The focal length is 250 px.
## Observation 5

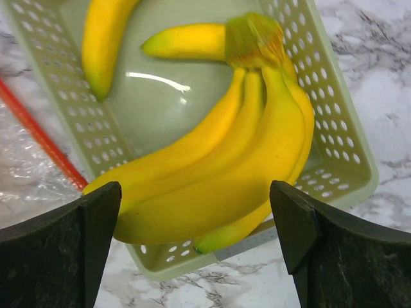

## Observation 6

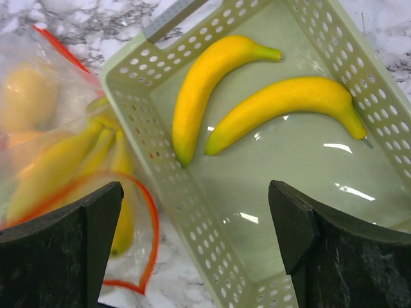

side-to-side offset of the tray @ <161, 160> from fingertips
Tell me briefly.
Best guess: 0.039 meters to the left.
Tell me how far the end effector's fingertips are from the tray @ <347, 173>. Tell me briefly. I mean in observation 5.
About 0.156 meters straight-line.
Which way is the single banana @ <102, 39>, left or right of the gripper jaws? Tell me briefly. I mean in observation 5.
Hmm, left.
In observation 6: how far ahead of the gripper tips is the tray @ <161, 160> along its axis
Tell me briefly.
Roughly 0.081 meters.
